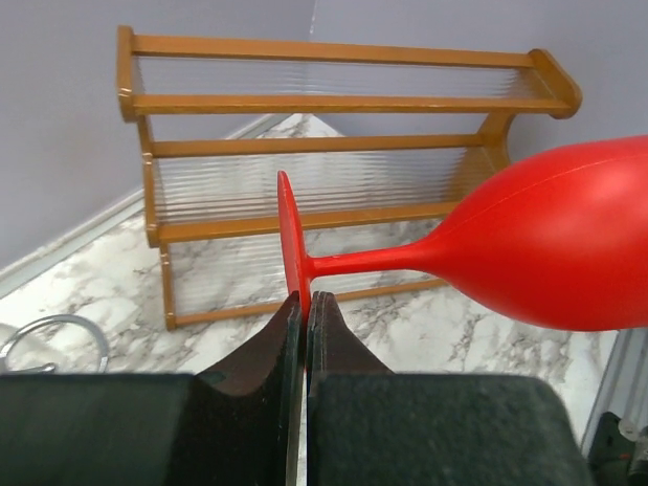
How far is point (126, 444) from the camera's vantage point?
30 mm

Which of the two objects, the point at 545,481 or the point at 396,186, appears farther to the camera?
the point at 396,186

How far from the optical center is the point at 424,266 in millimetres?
159

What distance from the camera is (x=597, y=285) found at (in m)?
0.14

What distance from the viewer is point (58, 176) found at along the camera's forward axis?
0.53 metres

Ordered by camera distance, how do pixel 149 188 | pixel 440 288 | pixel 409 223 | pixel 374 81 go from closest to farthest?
pixel 149 188
pixel 374 81
pixel 440 288
pixel 409 223

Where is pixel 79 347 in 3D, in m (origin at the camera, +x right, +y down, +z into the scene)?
(-0.303, 0.129, 0.505)

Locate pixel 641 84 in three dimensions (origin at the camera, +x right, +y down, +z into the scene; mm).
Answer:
(397, -198, 505)

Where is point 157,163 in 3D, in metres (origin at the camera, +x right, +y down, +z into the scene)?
(-0.202, -0.096, 0.503)

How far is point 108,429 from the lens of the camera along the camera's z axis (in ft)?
0.10

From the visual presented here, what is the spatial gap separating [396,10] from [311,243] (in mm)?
393

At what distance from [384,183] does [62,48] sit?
0.50m

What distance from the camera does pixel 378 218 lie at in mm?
502

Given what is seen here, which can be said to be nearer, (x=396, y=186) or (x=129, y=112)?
(x=129, y=112)

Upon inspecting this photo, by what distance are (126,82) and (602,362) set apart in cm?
74.7

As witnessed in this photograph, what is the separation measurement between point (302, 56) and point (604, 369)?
64.2 centimetres

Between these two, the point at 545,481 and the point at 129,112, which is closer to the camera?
the point at 545,481

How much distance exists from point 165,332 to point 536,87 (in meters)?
0.57

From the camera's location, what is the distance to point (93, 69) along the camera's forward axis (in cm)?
48.3

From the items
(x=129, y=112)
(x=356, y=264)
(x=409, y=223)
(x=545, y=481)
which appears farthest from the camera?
(x=409, y=223)

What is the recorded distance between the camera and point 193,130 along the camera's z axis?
2.102 ft

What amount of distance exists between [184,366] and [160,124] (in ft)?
1.03

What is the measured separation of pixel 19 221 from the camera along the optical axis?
0.53 m
